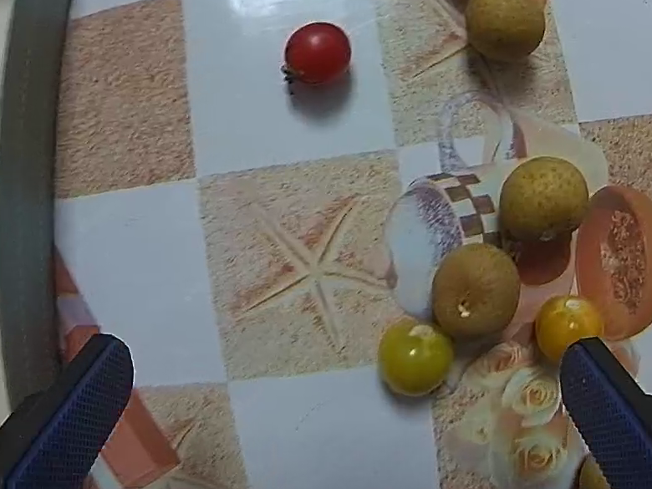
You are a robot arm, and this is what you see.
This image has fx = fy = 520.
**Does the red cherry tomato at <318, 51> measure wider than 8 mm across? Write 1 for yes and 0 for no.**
1

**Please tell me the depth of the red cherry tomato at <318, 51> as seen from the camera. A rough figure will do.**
146 mm

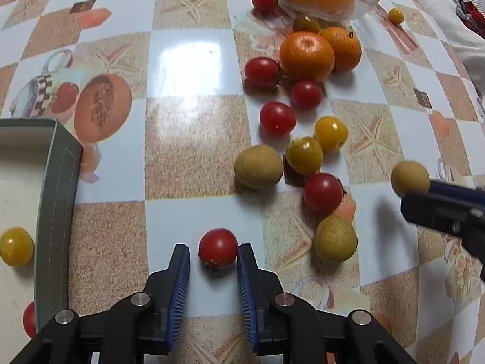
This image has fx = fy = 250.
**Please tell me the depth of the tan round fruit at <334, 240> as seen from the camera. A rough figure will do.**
117 mm

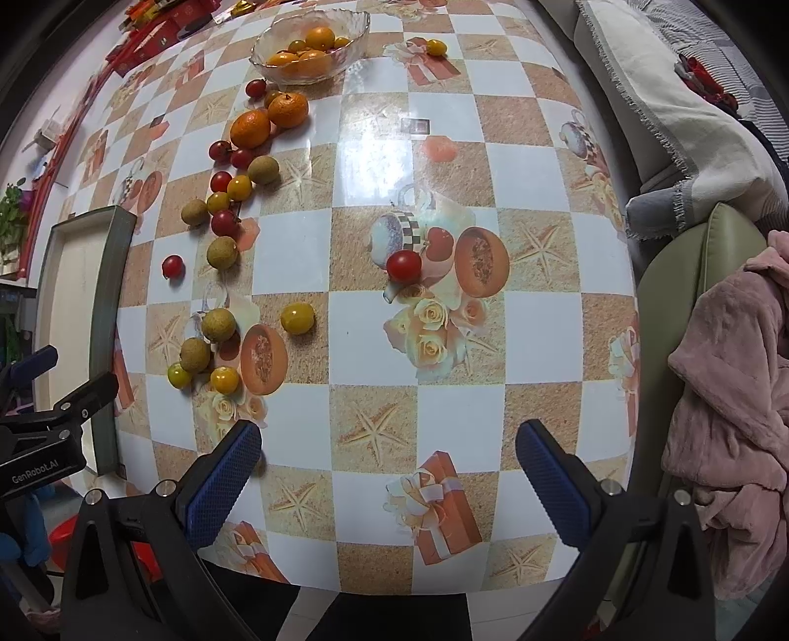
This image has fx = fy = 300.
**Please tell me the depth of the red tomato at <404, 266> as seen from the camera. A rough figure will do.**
195 mm

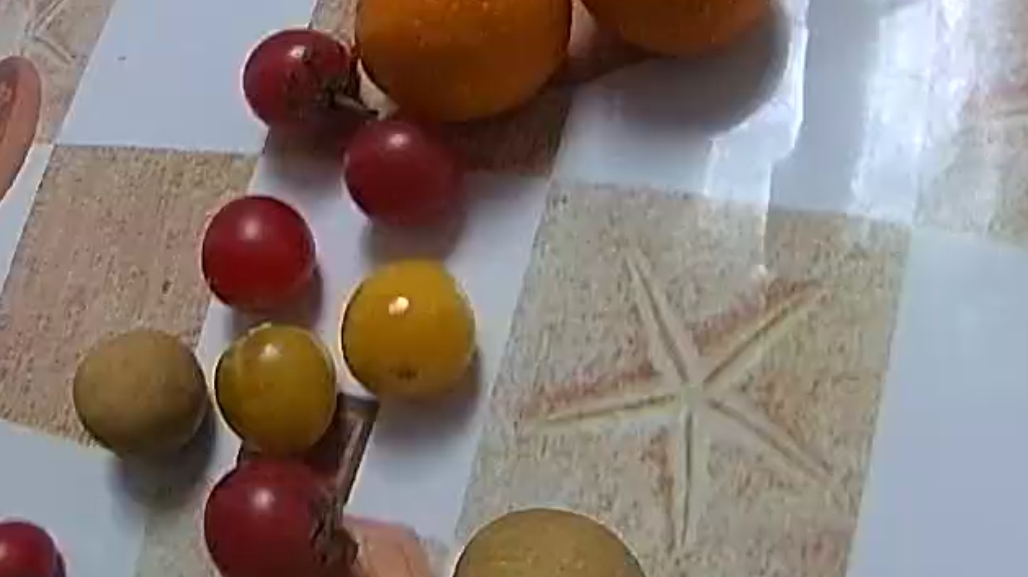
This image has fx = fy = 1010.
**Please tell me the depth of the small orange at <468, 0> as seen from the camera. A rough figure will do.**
152 mm

